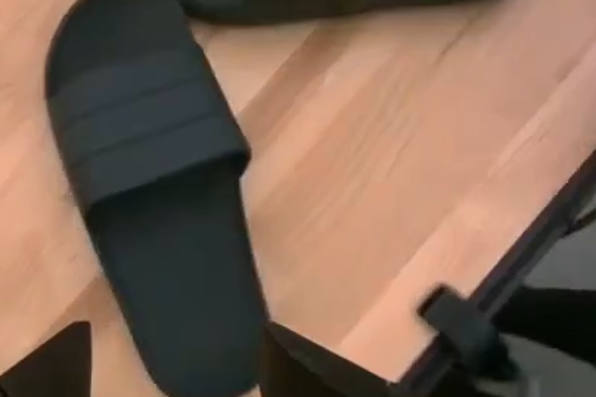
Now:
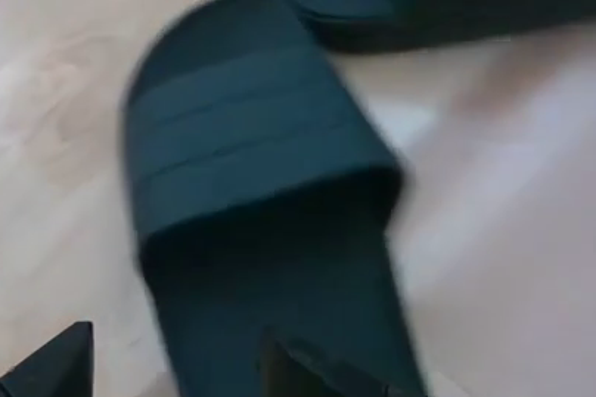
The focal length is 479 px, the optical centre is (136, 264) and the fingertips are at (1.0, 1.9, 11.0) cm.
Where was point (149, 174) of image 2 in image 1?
[81, 157]
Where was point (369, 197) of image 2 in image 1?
[229, 163]
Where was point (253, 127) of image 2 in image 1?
[154, 121]
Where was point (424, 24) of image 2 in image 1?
[260, 13]
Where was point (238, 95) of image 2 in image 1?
[141, 92]
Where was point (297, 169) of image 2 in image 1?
[187, 156]
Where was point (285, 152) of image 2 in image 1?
[178, 142]
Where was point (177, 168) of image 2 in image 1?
[104, 153]
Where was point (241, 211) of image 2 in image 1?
[151, 185]
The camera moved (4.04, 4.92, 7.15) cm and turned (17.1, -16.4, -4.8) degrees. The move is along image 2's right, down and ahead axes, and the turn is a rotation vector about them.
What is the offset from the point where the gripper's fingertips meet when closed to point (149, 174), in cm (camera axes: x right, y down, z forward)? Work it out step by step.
In image 1: (81, 157)
Lens distortion: small
With the camera's turn undone = (81, 157) rotated by (-17.1, 16.4, 4.8) degrees = (223, 304)
Disparity in y = 304 - 174 = 130 px
Pixels from centre = 304 - 264 = 40 px
Depth = (focal length * move down - pixels from centre * move ahead) / disparity = (479 * 4.92 - 40 * 7.15) / 130 = (2356.68 - 286) / 130 = 2070.68 / 130 = 15.9 cm
Right of the camera = (x - centre x) * depth / focal length = (149 - 136) * 15.9 / 479 = 0.4 cm
Down from the camera = (y - centre y) * depth / focal length = (174 - 264) * 15.9 / 479 = -3.0 cm
Offset = (right, down, depth) - fingertips = (0.4, -3.0, 15.9) - (1.0, 1.9, 11.0) = (-0.6, -4.9, 4.9) cm
Would closing now pinch that exact spot? no
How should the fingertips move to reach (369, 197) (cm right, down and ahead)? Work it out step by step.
In image 1: (229, 163)
Lens distortion: small
With the camera's turn undone = (229, 163) rotated by (-17.1, 16.4, 4.8) degrees = (385, 320)
Disparity in y = 320 - 197 = 123 px
Pixels from centre = 320 - 264 = 56 px
Depth = (focal length * move down - pixels from centre * move ahead) / disparity = (479 * 4.92 - 56 * 7.15) / 123 = (2356.68 - 400.4) / 123 = 1956.28 / 123 = 15.9 cm
Right of the camera = (x - centre x) * depth / focal length = (369 - 136) * 15.9 / 479 = 7.7 cm
Down from the camera = (y - centre y) * depth / focal length = (197 - 264) * 15.9 / 479 = -2.2 cm
Offset = (right, down, depth) - fingertips = (7.7, -2.2, 15.9) - (1.0, 1.9, 11.0) = (6.7, -4.1, 4.9) cm
Would closing now pinch that exact spot? no
